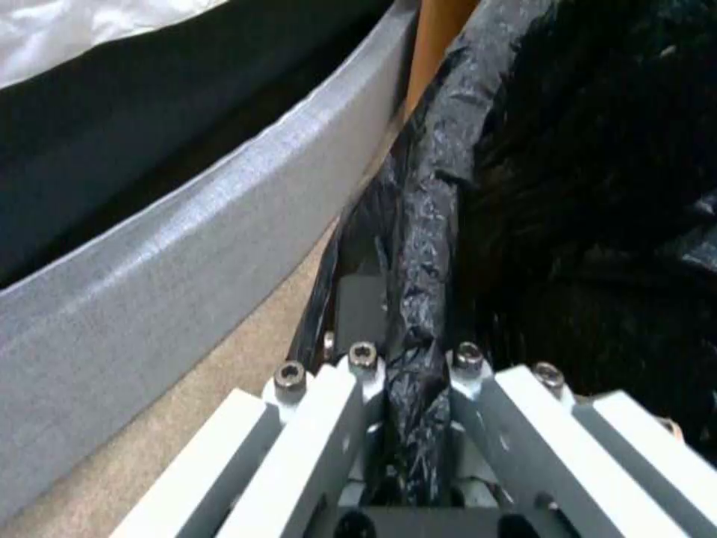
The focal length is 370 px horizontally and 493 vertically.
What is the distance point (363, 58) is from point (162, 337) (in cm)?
43.3

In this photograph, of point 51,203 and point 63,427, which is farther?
point 63,427

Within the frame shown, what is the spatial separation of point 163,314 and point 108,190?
111 mm

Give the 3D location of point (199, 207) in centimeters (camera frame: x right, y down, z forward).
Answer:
(-16.9, -4.8, 39.0)

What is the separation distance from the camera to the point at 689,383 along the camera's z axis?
19.0cm

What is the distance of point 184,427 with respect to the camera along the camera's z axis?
0.446 metres

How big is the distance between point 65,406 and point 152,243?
0.489 feet

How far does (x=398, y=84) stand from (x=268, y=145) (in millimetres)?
377

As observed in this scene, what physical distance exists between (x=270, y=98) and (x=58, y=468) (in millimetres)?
404

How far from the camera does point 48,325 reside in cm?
30.9

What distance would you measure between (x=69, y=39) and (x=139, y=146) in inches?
4.63

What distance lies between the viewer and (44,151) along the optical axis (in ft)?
0.970

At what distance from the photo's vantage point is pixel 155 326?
0.399 metres

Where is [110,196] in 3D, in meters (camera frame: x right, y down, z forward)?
(-0.244, -0.052, 0.359)

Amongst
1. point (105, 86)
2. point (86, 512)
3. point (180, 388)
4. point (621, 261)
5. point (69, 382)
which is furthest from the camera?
point (180, 388)

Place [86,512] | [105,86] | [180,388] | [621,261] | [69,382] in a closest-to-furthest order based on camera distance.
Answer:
1. [621,261]
2. [105,86]
3. [69,382]
4. [86,512]
5. [180,388]

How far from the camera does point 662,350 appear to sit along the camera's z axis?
19.9 centimetres

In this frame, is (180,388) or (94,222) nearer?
(94,222)

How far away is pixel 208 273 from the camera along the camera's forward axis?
42.8 centimetres

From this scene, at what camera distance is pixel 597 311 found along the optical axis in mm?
218

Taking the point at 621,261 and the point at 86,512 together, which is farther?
the point at 86,512

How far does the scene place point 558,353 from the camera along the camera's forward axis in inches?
9.00

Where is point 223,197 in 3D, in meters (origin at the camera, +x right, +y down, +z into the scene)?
(-0.148, -0.058, 0.405)
